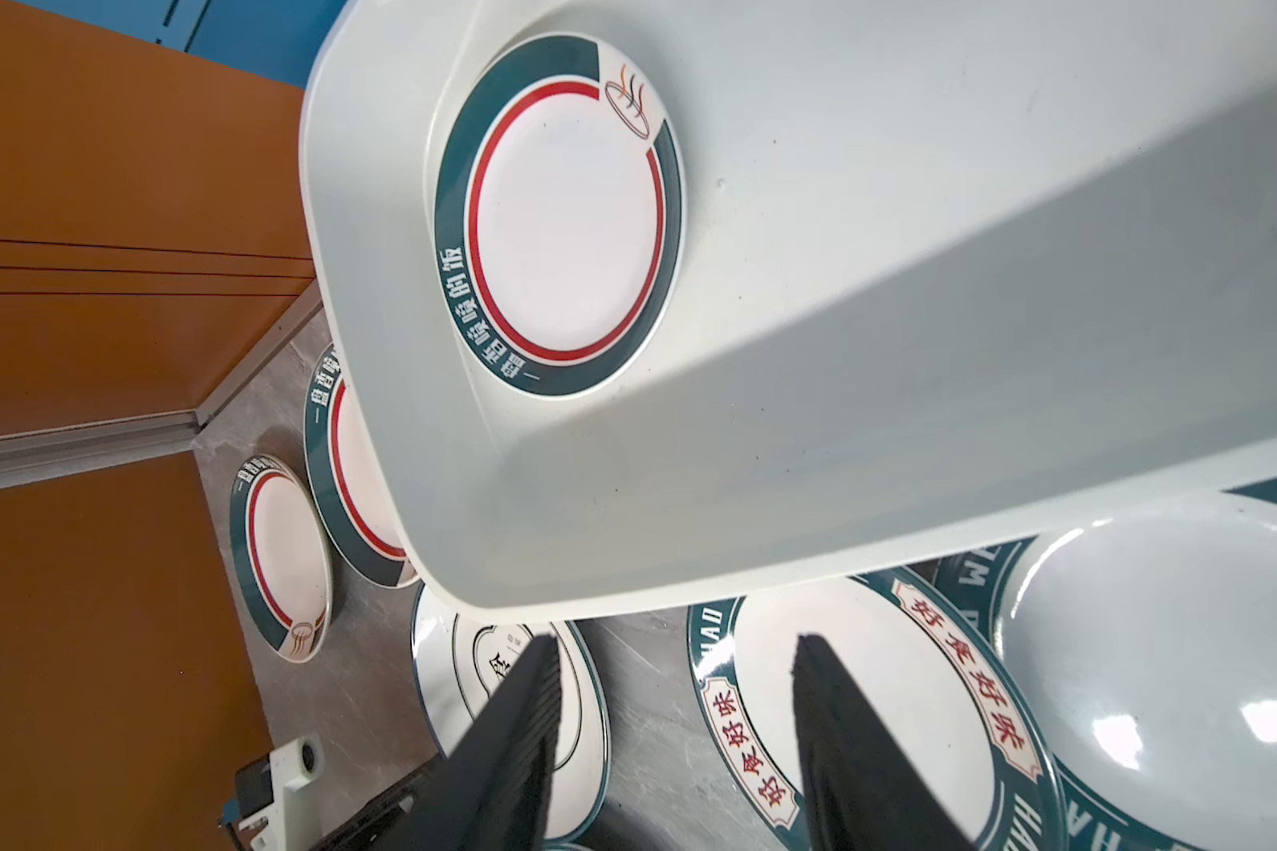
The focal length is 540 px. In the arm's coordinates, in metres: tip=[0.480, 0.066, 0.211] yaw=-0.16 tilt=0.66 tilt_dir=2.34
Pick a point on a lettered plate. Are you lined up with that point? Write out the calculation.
Lettered plate: at (1230, 638)
Going straight down, the gripper lands at: (878, 434)
Offset right in the picture ~ 0.126 m
Offset up in the picture ~ -0.058 m
Picture right, in the arm's axes = (cos(yaw), sin(yaw)) = (cos(-0.16), sin(-0.16)) = (0.987, -0.159)
Picture up, in the arm's axes = (-sin(yaw), cos(yaw)) = (0.159, 0.987)
Move = offset right * picture right + offset up * picture up = 0.126 * (0.987, -0.159) + (-0.058) * (0.159, 0.987) = (0.115, -0.077) m
Target = tip + move = (0.480, 0.066) + (0.115, -0.077) = (0.595, -0.011) m
Distance to move = sqrt(0.115**2 + (-0.077)**2) = 0.138 m
Lined up (within 0.02 m)? 0.138 >= 0.02, so no
